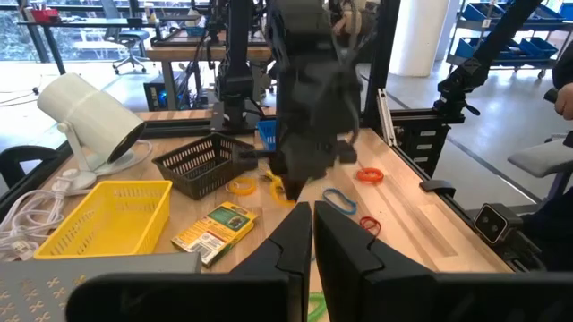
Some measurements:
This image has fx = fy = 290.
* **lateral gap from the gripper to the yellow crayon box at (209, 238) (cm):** left: 12.2
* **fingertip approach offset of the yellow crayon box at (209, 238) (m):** 0.252
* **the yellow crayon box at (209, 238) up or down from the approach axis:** down
